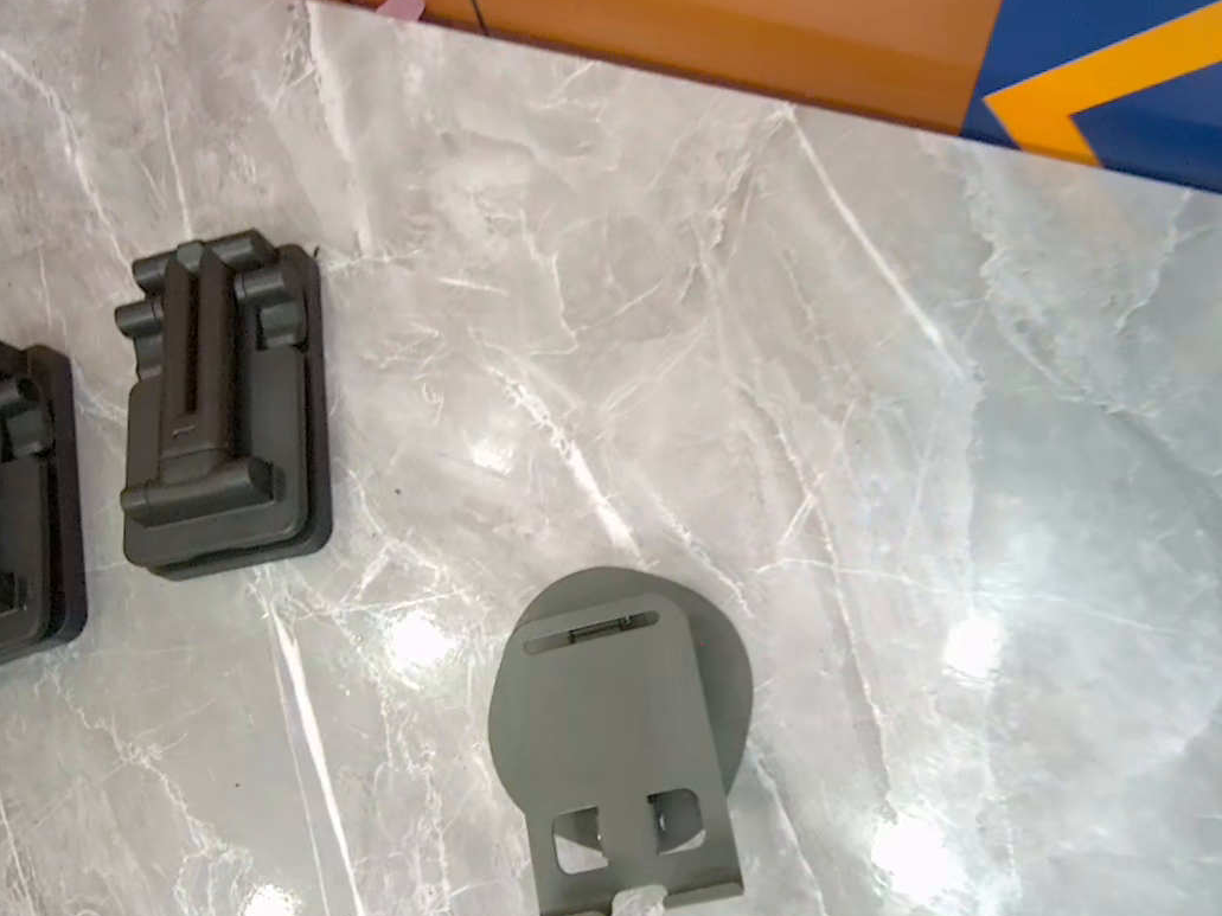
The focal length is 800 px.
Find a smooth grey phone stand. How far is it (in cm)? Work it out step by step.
Location: (624, 687)
Opposite edges: (593, 568), (653, 884)
Size in pixels = sqrt((653 - 593)**2 + (884 - 568)**2) = 322 px
Physical size ~ 9.6 cm
Distance = focal length * physical size / size in pixels = 800 * 9.6 / 322 = 23.9 cm
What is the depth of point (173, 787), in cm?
28.1
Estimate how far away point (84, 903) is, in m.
0.278
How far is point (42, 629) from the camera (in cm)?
28.3
